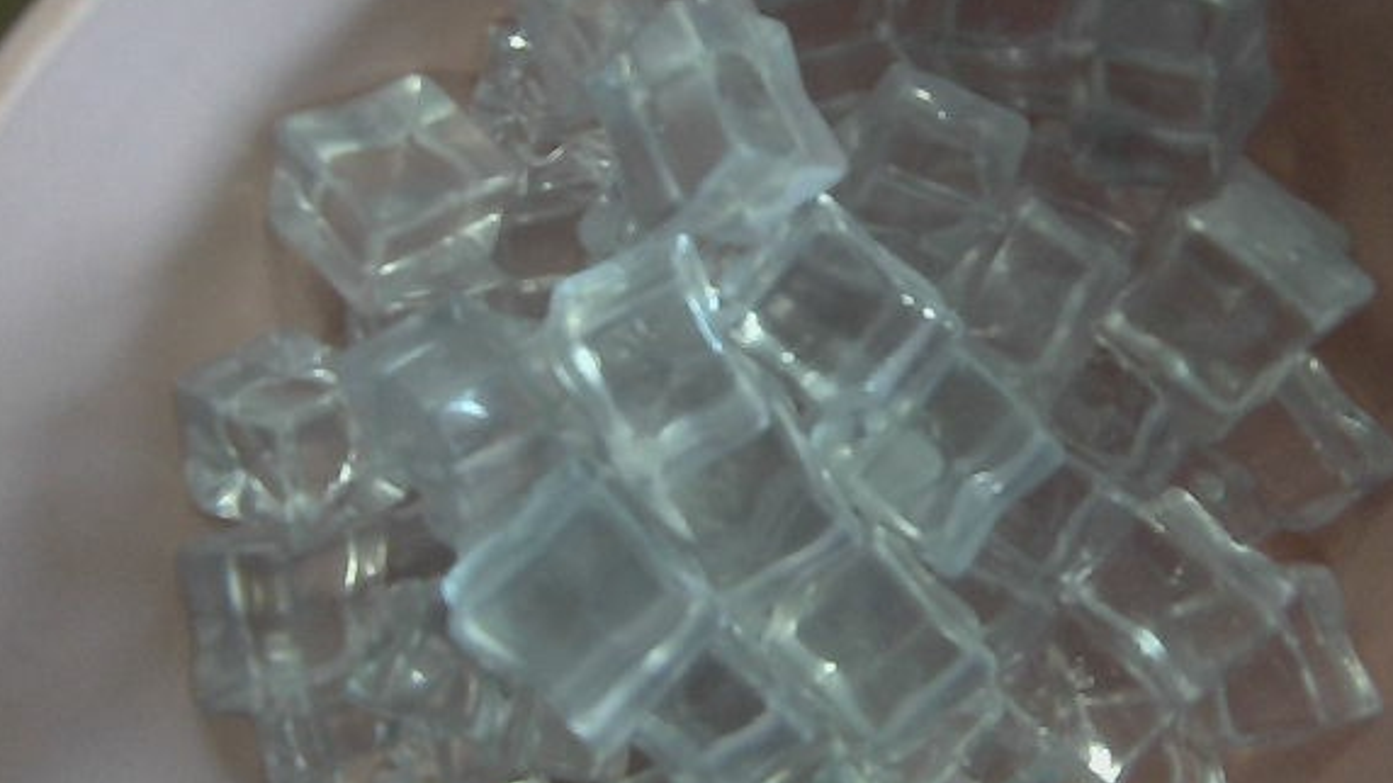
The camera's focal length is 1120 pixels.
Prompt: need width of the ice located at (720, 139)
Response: 0.025 m

